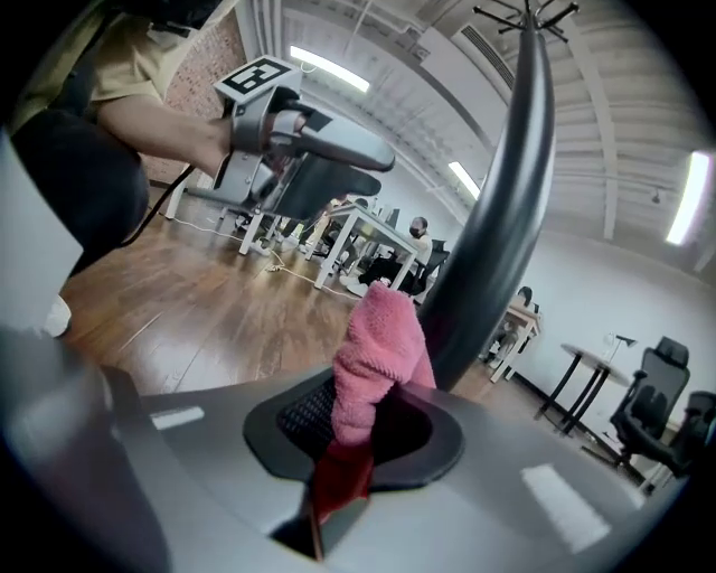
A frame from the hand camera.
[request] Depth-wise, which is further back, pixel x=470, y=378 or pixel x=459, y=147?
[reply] Pixel x=459, y=147 is further away.
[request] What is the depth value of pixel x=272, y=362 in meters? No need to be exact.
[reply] 0.45 metres or so.
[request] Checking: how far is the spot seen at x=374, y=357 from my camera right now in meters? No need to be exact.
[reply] Roughly 0.07 metres.
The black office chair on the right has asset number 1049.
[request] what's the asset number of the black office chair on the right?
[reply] 1049
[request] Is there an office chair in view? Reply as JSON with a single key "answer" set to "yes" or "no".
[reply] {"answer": "yes"}
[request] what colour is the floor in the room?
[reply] brown
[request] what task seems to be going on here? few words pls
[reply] handling a pink cloth with grippers
